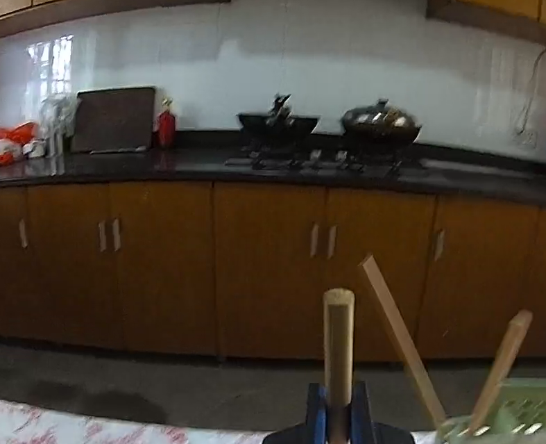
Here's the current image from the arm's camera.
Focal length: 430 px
By my estimate, point 14,369 is 1.47 m from the camera.
Point 114,330 sits 1.54 m from the camera.
Between point 484,128 and point 356,209, the greater distance from the camera belongs to point 484,128.
Seen from the camera, point 440,241 lies at a depth of 1.37 m.
